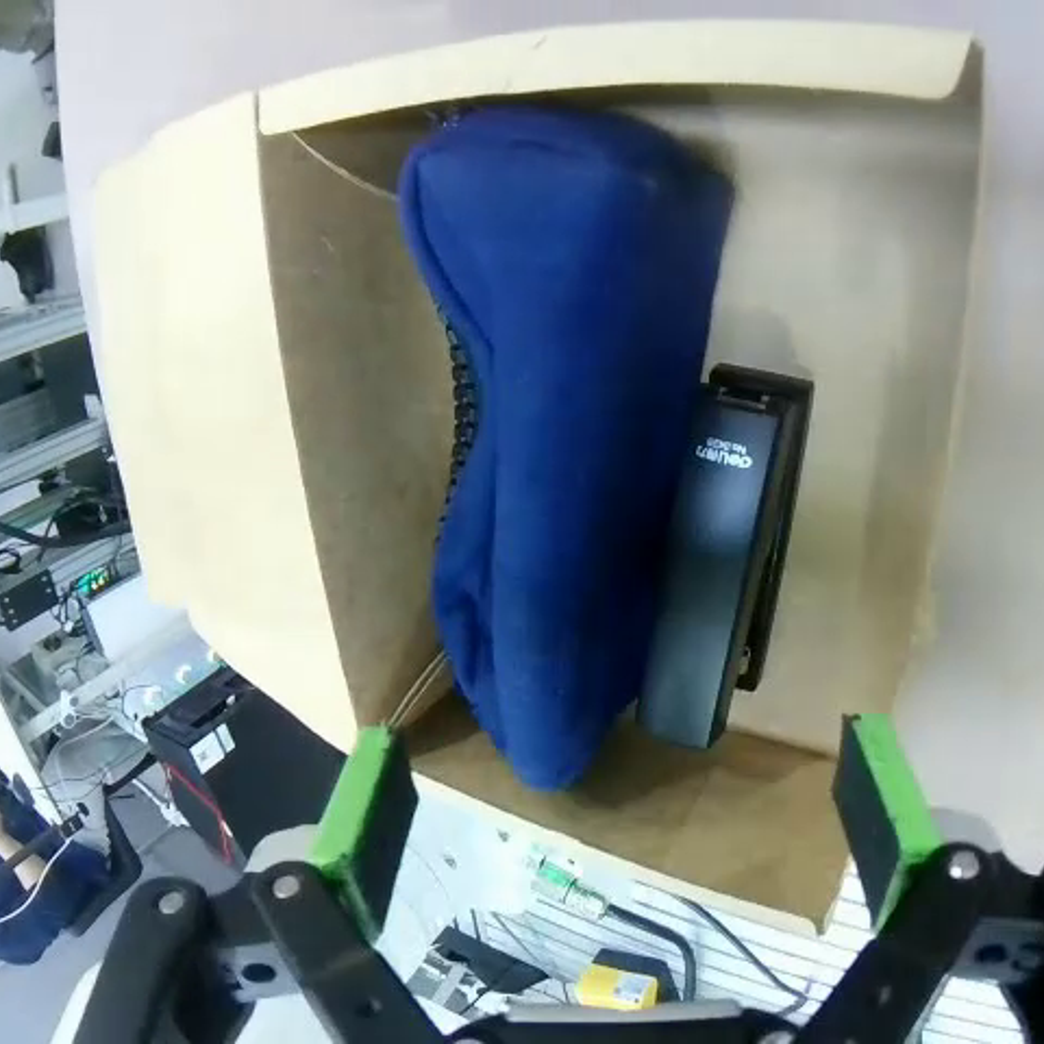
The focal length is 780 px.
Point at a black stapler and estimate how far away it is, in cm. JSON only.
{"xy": [725, 555], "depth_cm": 20.8}
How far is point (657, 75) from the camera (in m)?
0.13
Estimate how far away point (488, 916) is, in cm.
72.4
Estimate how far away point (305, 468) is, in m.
0.24
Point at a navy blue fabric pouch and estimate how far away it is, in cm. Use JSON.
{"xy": [564, 392], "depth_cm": 17.7}
